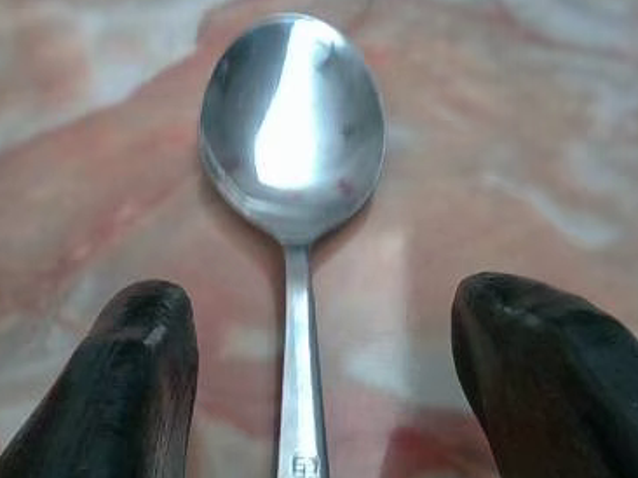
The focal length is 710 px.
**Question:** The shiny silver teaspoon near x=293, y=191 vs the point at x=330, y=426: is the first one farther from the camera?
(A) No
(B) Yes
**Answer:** B

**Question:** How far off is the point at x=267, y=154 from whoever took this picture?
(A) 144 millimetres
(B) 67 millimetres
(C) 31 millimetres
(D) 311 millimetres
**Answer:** A

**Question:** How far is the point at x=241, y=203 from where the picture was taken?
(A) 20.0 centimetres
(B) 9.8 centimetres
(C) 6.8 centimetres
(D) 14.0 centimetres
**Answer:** D

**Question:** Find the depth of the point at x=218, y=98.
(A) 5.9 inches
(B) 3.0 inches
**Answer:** A

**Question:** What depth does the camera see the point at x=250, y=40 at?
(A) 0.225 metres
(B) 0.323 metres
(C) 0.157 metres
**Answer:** C

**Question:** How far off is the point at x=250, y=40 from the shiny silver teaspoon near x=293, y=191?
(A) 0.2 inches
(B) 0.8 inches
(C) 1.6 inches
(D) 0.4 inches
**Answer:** C

